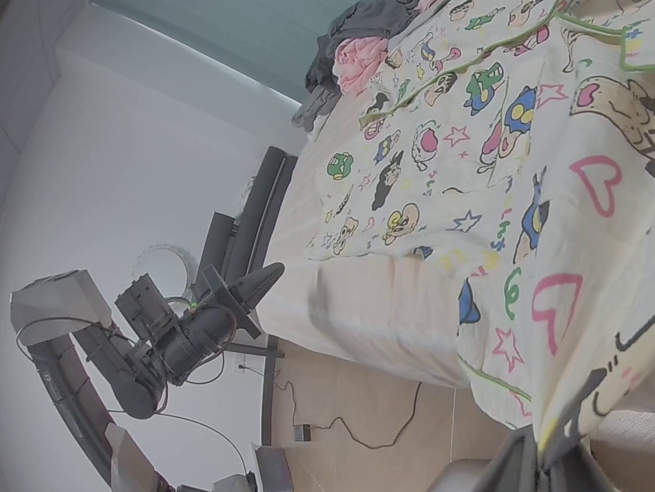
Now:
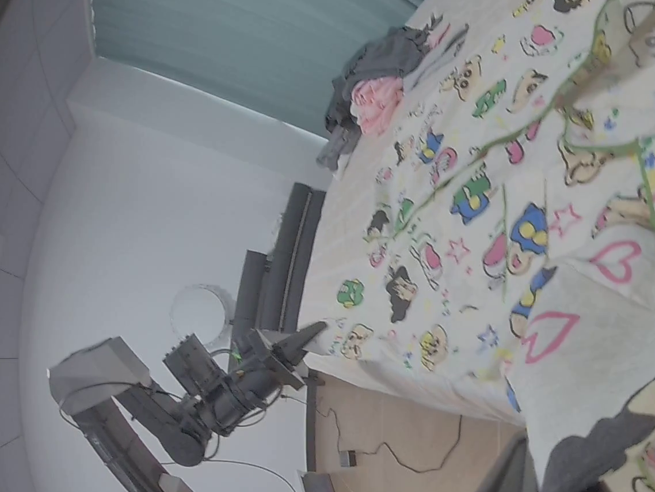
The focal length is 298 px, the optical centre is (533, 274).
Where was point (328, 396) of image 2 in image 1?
[287, 369]
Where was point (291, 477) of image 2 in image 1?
[244, 449]
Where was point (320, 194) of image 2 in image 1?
[293, 159]
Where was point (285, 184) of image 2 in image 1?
[259, 147]
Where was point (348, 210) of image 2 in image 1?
[318, 168]
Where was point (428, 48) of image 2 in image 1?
[418, 11]
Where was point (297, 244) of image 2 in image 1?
[265, 211]
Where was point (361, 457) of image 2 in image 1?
[316, 432]
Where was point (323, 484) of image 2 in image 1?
[278, 459]
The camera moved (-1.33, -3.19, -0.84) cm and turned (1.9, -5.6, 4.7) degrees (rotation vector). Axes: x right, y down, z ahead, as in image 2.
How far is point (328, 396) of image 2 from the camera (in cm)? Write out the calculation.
Same point in image 1: (287, 369)
Lens distortion: too large to triangulate
Depth by eye ≈ 179.8 cm
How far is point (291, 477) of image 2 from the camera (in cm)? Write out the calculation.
Same point in image 1: (244, 449)
Lens distortion: too large to triangulate
Depth by eye ≈ 164.2 cm
